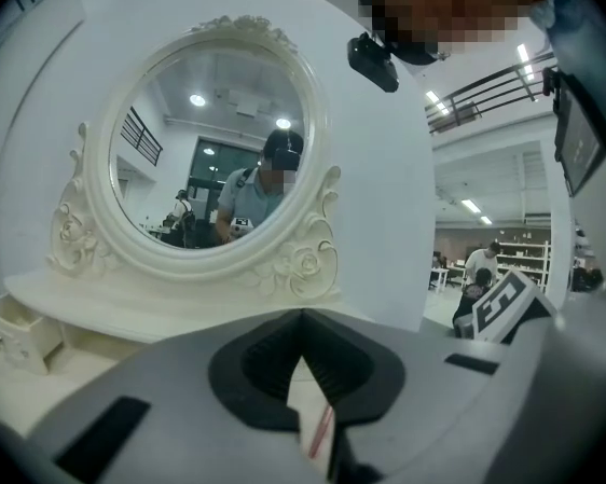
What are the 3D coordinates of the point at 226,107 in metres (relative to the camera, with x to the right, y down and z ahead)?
(-0.180, -0.317, 0.288)

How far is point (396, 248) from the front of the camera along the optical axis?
1.626 ft

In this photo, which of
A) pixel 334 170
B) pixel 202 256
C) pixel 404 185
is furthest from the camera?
pixel 404 185

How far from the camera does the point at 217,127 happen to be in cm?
28.8

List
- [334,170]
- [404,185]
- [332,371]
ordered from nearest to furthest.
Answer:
[332,371] → [334,170] → [404,185]

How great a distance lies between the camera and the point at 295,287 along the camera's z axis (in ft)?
1.100

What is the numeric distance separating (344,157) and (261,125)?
22.6 cm

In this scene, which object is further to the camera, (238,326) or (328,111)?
(328,111)

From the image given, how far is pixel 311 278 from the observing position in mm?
343

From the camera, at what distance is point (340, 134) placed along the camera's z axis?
14.85 inches

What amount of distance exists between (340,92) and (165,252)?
0.607 m

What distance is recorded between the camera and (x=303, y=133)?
1.129ft

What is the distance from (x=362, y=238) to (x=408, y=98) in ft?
2.564

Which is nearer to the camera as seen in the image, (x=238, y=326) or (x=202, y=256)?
(x=238, y=326)

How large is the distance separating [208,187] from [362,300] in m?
0.486

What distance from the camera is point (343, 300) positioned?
39.7cm

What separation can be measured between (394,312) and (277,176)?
574 millimetres

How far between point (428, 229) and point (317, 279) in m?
0.569

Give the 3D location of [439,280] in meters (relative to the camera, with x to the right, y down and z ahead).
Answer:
(3.959, 1.194, 3.908)

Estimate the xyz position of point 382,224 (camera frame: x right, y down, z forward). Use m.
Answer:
(0.239, -0.050, 0.460)

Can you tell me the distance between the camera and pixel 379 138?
443mm

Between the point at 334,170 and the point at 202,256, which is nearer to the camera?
the point at 202,256

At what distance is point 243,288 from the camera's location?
0.299 metres
